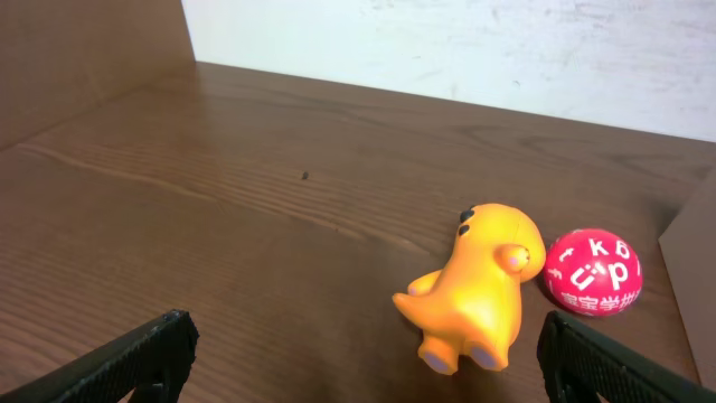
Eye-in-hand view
Query: If this image were projected onto a thin translucent screen, which side of the red ball would the orange dinosaur seem to be on, left or right, to someone standing beside the projector?
Result: left
Query: If I put my fingers on the right side of the orange dinosaur, from the camera's view, are they between the orange dinosaur and the red ball?
Result: yes
